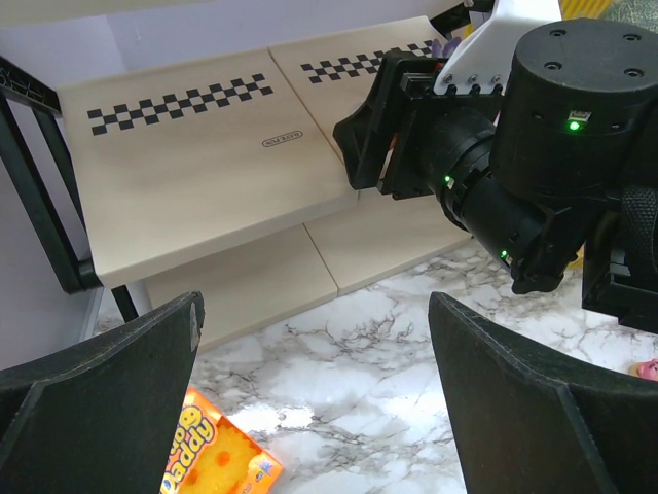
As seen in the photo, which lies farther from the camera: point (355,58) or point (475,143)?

Point (355,58).

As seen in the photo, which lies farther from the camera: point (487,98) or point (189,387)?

Point (189,387).

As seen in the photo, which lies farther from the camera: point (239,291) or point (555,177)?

Point (239,291).

